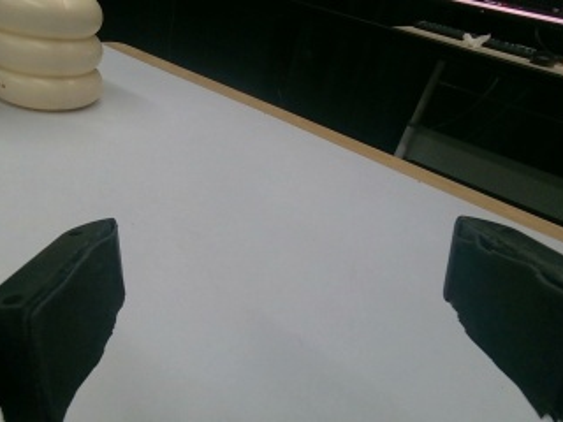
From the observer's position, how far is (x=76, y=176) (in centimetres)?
26.7

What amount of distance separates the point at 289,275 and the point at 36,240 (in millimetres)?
150

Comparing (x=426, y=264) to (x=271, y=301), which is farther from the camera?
(x=426, y=264)

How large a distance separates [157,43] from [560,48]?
1398mm

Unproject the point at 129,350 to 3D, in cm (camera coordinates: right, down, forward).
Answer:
(-6.9, 6.3, 16.7)

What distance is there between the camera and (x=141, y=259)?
216 millimetres

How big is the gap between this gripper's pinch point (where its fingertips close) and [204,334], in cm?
9.9

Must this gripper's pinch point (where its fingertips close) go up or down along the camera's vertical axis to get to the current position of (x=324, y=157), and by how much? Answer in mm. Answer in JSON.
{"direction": "up", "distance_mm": 63}

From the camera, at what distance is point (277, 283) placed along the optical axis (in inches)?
9.04

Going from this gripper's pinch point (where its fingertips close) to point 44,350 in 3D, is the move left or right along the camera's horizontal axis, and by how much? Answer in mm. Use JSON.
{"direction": "left", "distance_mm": 39}

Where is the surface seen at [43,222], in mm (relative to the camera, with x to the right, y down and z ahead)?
(-144, 7, 220)

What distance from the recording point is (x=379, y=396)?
7.24 inches

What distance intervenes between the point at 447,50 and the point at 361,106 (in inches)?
25.01

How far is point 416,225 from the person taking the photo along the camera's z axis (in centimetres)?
33.1

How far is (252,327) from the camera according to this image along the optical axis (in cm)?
19.8

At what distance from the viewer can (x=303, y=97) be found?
163.7 centimetres

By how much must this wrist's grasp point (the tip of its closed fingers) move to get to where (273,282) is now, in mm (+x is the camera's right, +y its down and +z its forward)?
(-5, 36, 117)

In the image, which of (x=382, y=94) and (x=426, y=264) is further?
(x=382, y=94)

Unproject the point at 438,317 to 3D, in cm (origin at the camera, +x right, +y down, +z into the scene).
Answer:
(9.6, 6.5, 24.1)

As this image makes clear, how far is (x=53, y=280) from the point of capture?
6.4 centimetres

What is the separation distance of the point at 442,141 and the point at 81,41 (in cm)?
157.6

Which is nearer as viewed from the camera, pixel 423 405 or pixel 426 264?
pixel 423 405

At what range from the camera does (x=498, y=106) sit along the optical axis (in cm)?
154.6

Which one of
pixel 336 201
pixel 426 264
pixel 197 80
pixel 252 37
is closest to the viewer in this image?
pixel 426 264

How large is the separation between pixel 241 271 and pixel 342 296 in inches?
2.47

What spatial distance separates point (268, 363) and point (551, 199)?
5.600 feet

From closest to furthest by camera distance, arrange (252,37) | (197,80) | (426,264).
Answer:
(426,264) < (197,80) < (252,37)
